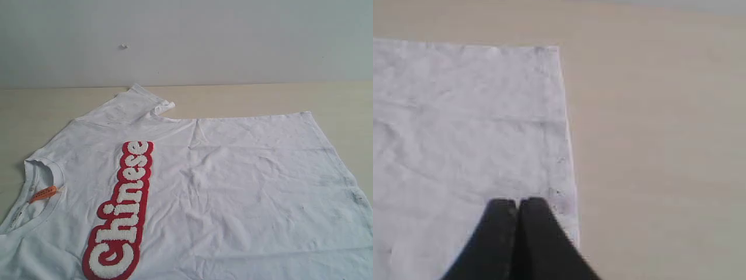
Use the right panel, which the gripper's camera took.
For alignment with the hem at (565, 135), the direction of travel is right.
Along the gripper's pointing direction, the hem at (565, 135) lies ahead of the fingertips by 29.3 cm.
